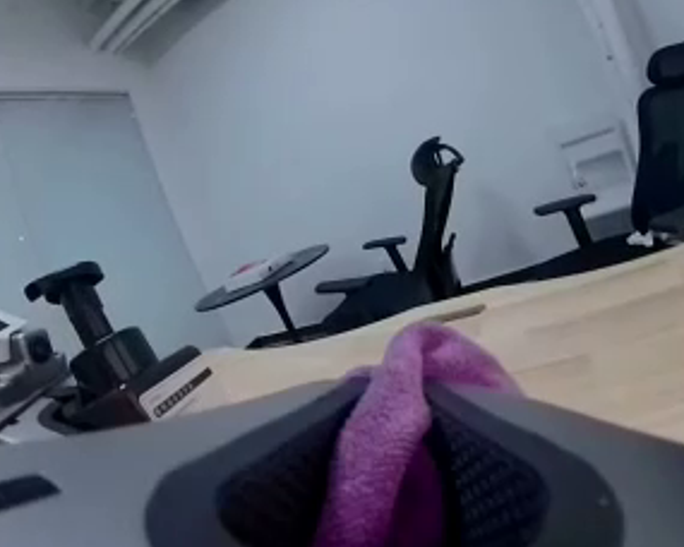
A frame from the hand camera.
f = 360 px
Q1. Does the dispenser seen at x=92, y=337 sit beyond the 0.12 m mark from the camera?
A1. Yes.

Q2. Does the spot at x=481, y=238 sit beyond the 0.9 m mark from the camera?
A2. Yes.

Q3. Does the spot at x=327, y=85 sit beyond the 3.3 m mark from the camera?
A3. No.

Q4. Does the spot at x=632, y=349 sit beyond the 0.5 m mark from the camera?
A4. No.

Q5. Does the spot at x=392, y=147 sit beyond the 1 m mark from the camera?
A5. Yes.

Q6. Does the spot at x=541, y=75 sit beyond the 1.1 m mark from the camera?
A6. Yes.

